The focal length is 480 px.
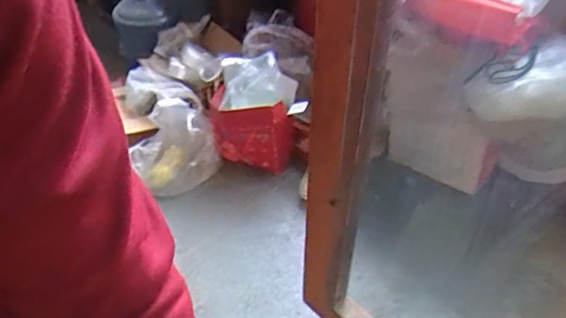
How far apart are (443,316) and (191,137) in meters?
0.909

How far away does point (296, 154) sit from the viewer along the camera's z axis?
5.641 ft

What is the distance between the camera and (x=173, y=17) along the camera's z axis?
74.40 inches

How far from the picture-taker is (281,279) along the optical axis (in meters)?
1.377

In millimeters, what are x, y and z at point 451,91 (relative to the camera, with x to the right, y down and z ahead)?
(443, -177, 1273)

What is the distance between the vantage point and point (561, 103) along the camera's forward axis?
3.792 feet

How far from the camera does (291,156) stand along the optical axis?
68.09 inches

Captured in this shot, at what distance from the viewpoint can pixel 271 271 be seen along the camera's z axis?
1.399 m

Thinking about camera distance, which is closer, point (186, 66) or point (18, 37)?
point (18, 37)

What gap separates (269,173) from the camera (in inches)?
63.62

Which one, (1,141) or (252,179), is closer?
(1,141)

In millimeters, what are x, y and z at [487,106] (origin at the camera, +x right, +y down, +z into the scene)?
(518, -132, 1225)

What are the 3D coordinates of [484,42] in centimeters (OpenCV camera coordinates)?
(47.9, -27.6, 115.0)

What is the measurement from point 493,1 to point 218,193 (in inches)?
37.87

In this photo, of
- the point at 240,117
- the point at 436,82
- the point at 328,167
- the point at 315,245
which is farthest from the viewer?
the point at 240,117

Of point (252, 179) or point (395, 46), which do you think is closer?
point (395, 46)

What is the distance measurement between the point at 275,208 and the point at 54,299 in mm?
1280

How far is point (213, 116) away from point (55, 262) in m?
1.335

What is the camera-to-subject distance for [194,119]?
5.140 ft

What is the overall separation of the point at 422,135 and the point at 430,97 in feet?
0.539

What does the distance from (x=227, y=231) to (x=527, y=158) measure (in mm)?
915

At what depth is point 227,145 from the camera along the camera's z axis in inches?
63.03

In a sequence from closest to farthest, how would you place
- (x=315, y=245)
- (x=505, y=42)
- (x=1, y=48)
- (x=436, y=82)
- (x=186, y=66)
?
1. (x=1, y=48)
2. (x=315, y=245)
3. (x=505, y=42)
4. (x=436, y=82)
5. (x=186, y=66)
